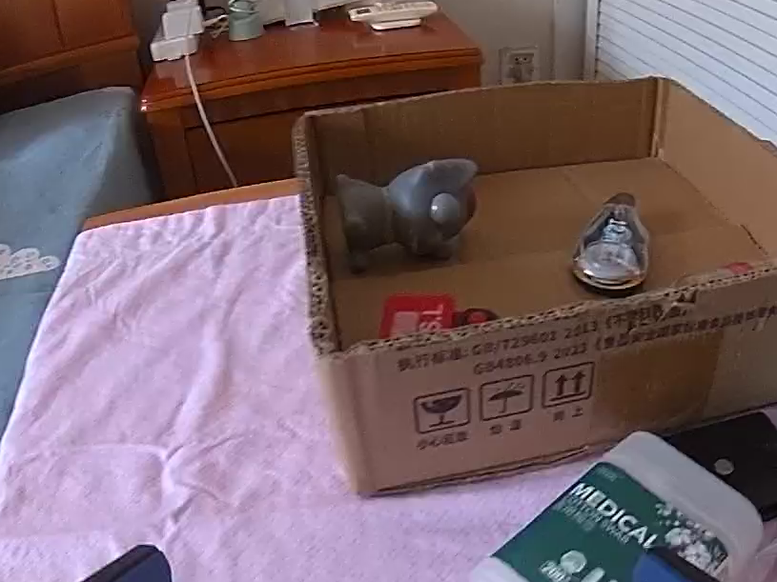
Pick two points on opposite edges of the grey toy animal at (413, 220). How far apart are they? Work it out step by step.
Real size ≈ 4.5 cm
Edge pixels: (405, 171), (419, 256)
Size in the image = √((419 − 405)² + (256 − 171)²) = 86 px
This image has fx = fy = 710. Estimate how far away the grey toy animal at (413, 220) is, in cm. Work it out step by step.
Distance from the camera = focal length × real size / size in the image = 710 × 4.5 / 86 = 37.2 cm
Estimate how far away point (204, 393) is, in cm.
33.6
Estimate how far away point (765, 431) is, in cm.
28.2
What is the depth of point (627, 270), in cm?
33.7
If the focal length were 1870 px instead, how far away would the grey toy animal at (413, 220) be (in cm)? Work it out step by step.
Distance from the camera = focal length × real size / size in the image = 1870 × 4.5 / 86 = 97.8 cm
